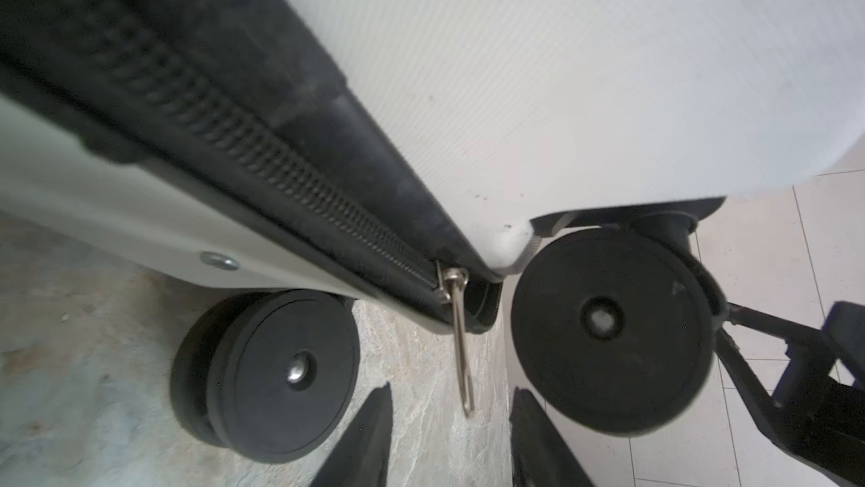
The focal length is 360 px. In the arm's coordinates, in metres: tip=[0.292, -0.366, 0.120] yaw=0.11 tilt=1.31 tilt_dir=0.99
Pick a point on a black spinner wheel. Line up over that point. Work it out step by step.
Black spinner wheel: at (613, 320)
Spot straight below the gripper: (229, 395)
Offset right in the image ≈ 0.029 m
Offset up in the image ≈ 0.020 m
Image right, in the arm's axes = (cos(yaw), sin(yaw)) = (cos(0.11), sin(0.11)) = (0.994, 0.110)
Image up, in the arm's axes = (-sin(yaw), cos(yaw)) = (-0.110, 0.994)
Move = offset right × image right + offset up × image up = 0.029 × (0.994, 0.110) + 0.020 × (-0.110, 0.994) = (0.027, 0.023) m
Target = tip + move = (0.292, -0.366) + (0.027, 0.023) = (0.319, -0.343) m
Length of the move = √(0.027² + 0.023²) = 0.035 m
Lined up to begin with (within 0.02 m)? 0.035 ≥ 0.02, so no
